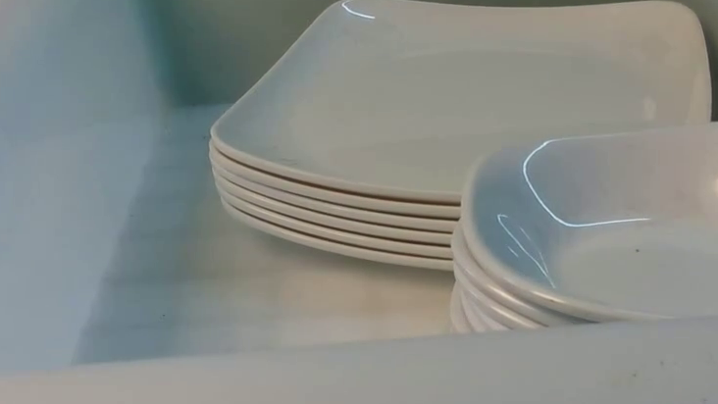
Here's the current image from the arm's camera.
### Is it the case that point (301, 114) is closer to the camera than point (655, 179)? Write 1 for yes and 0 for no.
0

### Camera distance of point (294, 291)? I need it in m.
0.411 m

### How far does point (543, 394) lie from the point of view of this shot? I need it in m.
0.139 m

